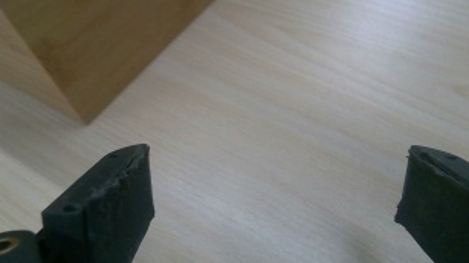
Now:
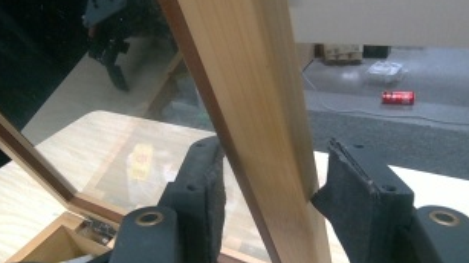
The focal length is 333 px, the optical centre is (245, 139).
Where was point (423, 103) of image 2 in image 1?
out of view
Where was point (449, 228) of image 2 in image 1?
on the gripper
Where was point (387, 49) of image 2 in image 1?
out of view
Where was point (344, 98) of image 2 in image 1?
out of view
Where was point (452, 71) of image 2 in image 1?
out of view
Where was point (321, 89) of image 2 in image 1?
out of view
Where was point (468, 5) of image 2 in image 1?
out of view
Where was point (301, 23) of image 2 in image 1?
out of view
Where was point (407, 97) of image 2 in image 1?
out of view
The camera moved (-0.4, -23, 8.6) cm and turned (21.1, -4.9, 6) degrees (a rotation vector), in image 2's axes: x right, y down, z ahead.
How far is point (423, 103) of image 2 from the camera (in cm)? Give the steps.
Match in image 1: out of view, so can't triangulate
Depth by eye ≈ 153.8 cm
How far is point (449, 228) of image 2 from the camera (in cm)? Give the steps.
Match in image 1: it moves with the camera, so can't triangulate
Depth by eye ≈ 6.4 cm
